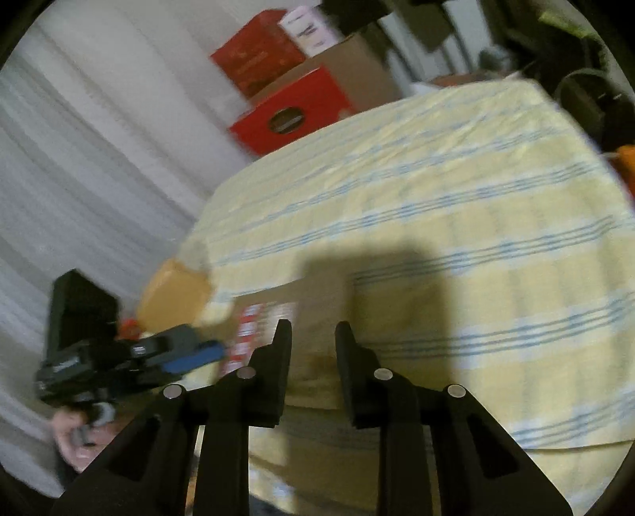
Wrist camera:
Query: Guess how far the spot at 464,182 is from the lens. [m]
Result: 0.136 m
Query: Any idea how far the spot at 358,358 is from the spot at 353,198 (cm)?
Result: 14.3 cm
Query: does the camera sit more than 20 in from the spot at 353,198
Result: no
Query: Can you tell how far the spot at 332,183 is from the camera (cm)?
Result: 22.7 cm
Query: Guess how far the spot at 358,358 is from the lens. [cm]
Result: 8.8 cm
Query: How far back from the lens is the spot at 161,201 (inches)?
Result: 18.0 in
